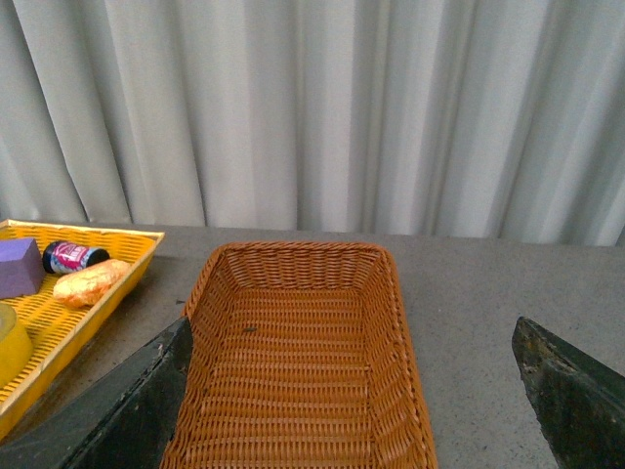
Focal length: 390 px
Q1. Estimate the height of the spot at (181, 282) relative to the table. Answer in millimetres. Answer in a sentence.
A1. Its height is 0 mm.

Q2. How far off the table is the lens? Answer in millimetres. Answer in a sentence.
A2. It's 342 mm up.

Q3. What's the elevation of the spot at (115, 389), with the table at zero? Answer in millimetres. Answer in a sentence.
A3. It's 281 mm up.

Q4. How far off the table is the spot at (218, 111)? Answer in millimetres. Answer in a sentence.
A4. Its height is 219 mm.

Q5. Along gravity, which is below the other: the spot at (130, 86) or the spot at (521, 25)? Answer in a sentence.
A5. The spot at (130, 86) is lower.

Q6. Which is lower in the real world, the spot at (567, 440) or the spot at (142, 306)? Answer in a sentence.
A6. The spot at (142, 306) is lower.

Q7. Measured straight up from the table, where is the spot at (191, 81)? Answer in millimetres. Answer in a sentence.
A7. It's 263 mm up.

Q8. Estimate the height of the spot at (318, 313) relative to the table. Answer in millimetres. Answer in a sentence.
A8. It's 16 mm up.

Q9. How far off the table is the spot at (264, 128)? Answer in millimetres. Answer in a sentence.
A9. Its height is 194 mm.

